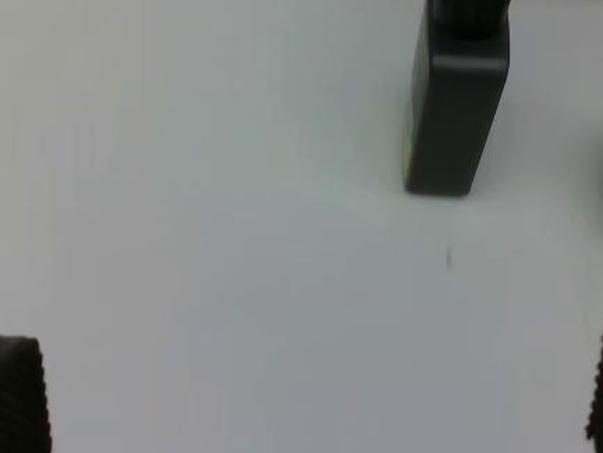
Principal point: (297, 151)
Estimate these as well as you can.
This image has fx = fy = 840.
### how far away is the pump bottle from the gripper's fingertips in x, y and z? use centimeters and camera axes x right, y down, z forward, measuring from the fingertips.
6.5, -5.6, 23.4

